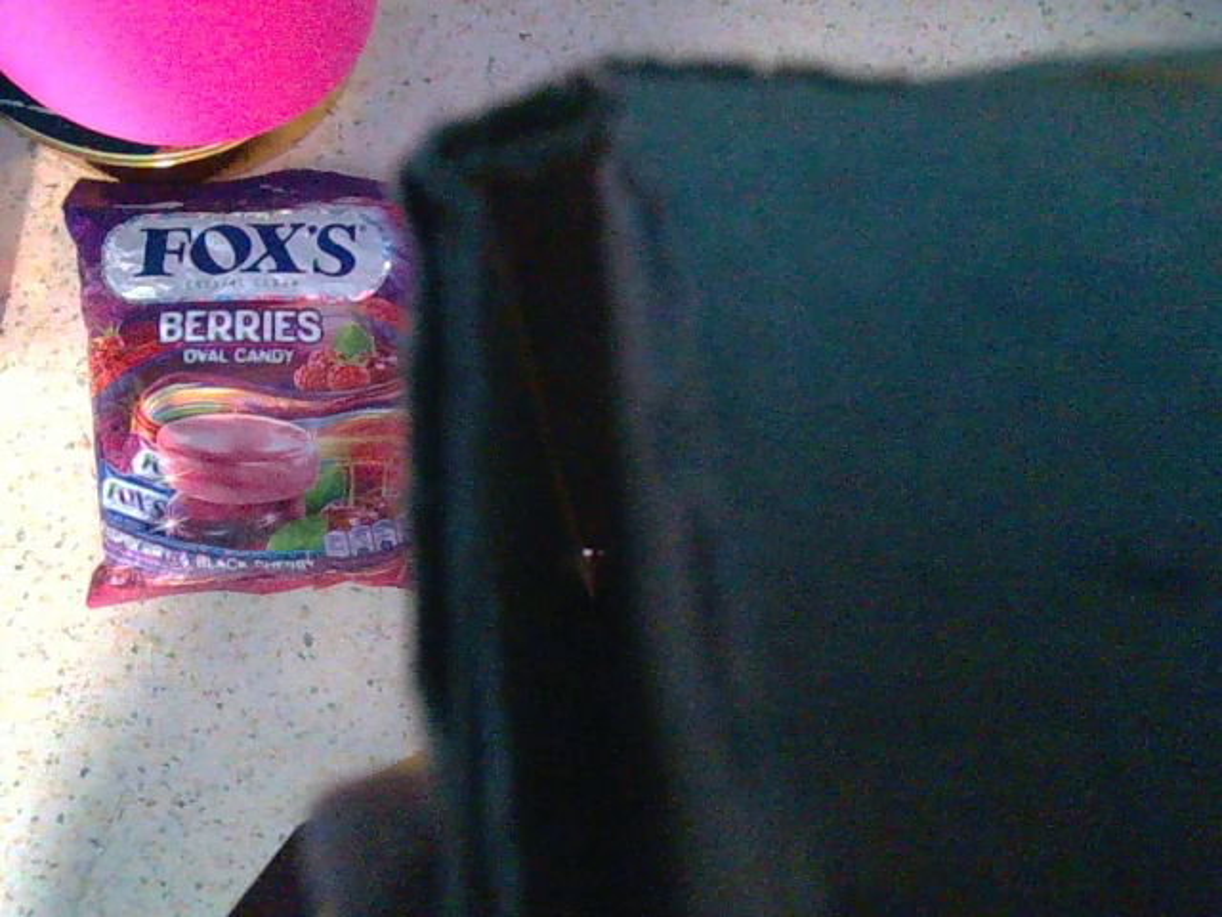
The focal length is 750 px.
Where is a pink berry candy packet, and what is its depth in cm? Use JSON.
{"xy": [239, 383], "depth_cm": 25.2}
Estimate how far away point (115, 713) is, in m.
0.282
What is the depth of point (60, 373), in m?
0.281
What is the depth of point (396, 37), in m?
0.297
